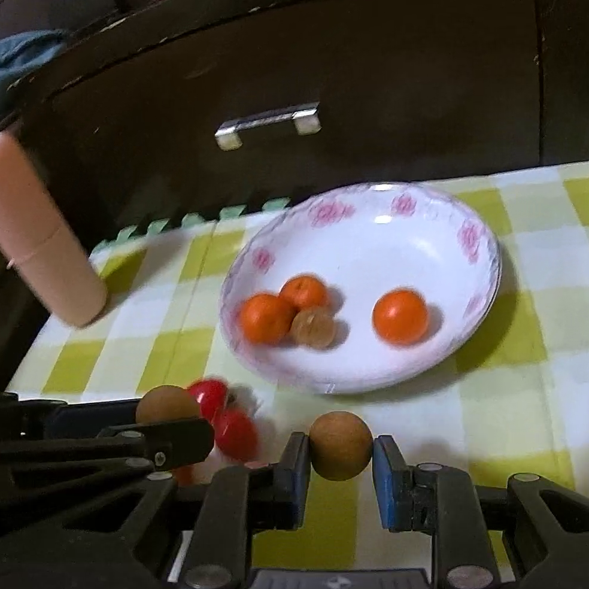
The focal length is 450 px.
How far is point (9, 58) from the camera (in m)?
0.330
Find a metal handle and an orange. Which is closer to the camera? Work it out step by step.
Metal handle: pixel (305, 118), depth ≈ 31.5 cm
Orange: pixel (401, 318), depth ≈ 23.9 cm
Comparison: 23.9 < 31.5
Closer: orange
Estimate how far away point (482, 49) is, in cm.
26.2
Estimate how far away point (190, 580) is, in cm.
5.6
